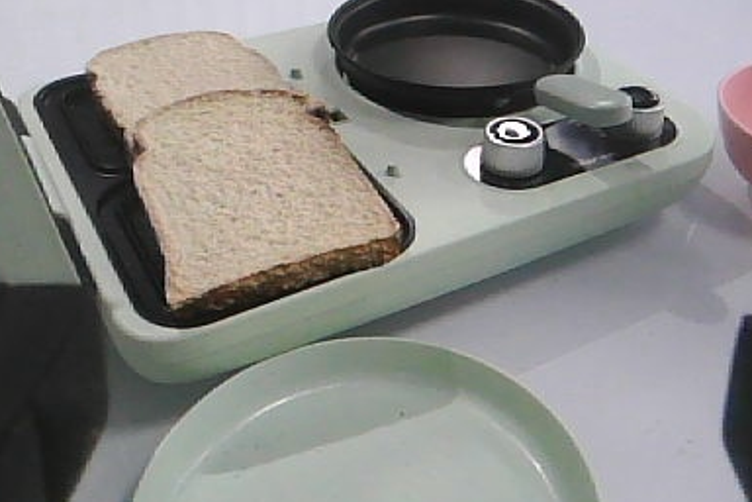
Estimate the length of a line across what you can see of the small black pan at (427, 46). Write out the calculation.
Actual span ≈ 15.7 cm
Edges: (333, 48), (582, 48)
Span in pixels = 582 - 333 = 249 px
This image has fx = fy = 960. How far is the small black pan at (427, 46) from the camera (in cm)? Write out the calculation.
Distance = focal length × actual span / span in pixels = 960 × 15.7 / 249 = 60.5 cm
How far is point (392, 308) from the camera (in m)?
0.465
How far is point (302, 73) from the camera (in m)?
0.601
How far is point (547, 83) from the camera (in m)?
0.526
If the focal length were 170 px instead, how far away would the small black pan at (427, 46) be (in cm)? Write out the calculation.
Distance = focal length × actual span / span in pixels = 170 × 15.7 / 249 = 10.7 cm
